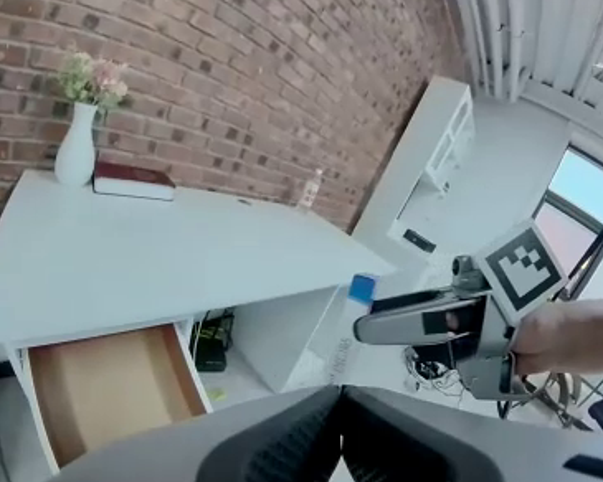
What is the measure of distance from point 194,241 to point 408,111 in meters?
1.784

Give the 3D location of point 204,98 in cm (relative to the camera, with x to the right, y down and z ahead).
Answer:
(-34.8, -49.7, 80.8)

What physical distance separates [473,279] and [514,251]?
5.1cm

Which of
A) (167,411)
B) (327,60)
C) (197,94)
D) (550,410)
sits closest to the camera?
(167,411)

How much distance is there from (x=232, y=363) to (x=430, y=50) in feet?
7.840

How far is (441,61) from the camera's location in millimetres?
1589

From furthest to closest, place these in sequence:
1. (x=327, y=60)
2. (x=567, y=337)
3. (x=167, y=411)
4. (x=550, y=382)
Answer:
(x=550, y=382) > (x=327, y=60) > (x=167, y=411) > (x=567, y=337)

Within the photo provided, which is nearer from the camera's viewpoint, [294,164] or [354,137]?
[294,164]

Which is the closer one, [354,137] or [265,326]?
[265,326]

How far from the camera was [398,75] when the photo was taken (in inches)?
54.14

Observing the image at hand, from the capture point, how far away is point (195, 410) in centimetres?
46.1

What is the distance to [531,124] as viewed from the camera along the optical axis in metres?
1.956

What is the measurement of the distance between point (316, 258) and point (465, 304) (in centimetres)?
67.7

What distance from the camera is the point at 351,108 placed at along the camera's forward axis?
1290 millimetres

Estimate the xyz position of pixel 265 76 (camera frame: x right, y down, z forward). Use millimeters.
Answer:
(-157, -645, 904)

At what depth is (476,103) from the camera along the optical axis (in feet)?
7.674

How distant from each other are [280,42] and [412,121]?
1169 millimetres

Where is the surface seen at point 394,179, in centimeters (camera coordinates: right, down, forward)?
(65.8, -46.0, 170.3)

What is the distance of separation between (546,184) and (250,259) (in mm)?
3036

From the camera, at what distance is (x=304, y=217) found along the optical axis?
4.180ft

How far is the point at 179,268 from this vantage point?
48.9 centimetres

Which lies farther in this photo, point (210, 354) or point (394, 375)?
point (394, 375)

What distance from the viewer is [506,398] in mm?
161
